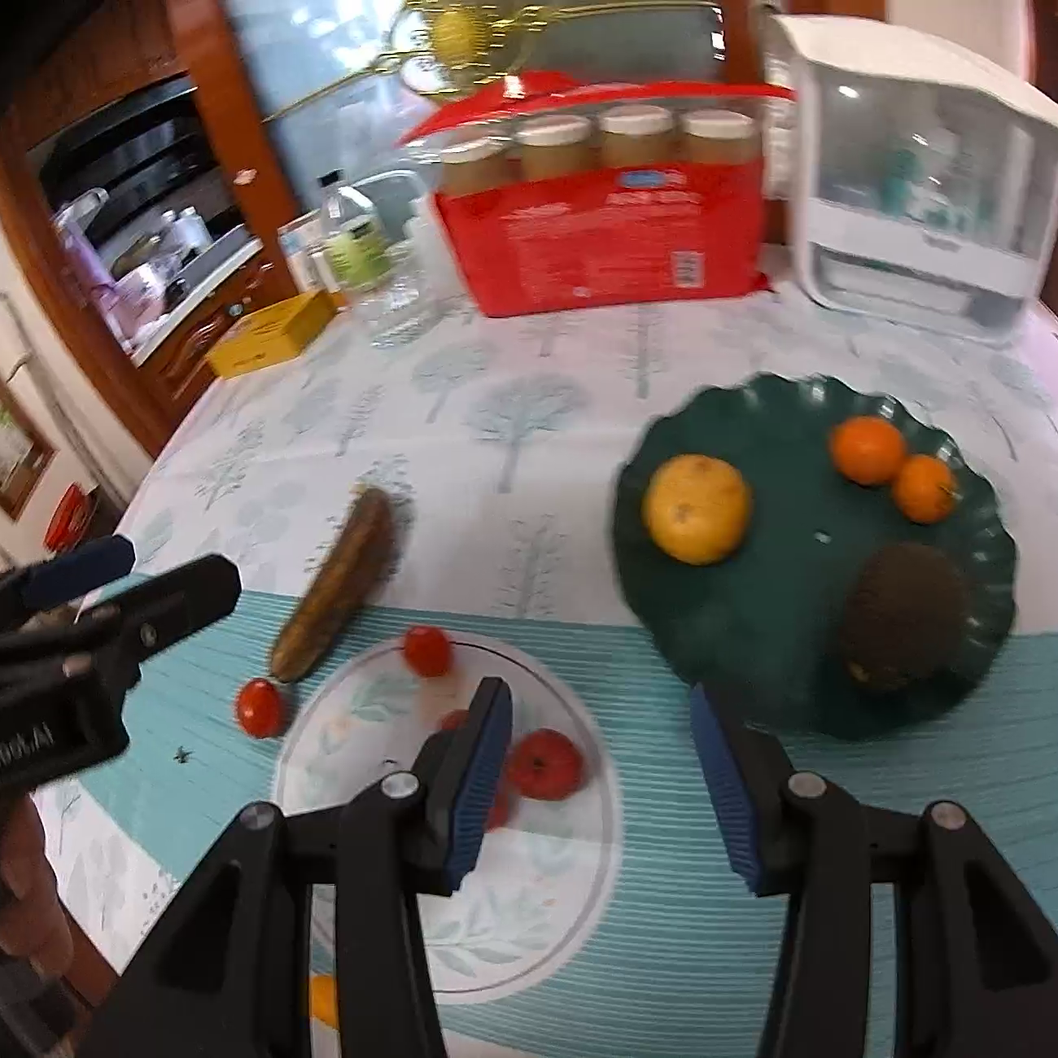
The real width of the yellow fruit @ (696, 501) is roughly 54 millimetres.
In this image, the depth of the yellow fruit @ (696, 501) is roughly 235 millimetres.
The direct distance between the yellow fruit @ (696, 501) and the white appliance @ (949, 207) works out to 374 millimetres.
